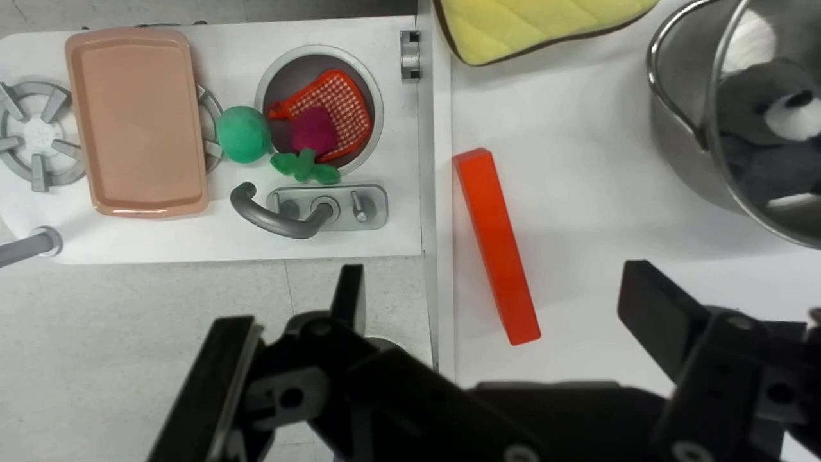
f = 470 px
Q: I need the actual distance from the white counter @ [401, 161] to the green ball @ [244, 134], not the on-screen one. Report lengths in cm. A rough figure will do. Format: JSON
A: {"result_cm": 19}
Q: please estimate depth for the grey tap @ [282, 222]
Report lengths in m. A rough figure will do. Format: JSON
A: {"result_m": 0.47}
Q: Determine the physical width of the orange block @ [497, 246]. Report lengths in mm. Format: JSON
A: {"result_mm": 17}
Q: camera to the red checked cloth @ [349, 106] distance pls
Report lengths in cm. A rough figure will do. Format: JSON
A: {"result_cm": 62}
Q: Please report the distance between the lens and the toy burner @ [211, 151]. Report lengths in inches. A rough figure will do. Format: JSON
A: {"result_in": 23}
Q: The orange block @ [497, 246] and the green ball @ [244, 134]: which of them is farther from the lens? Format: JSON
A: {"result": "green ball"}
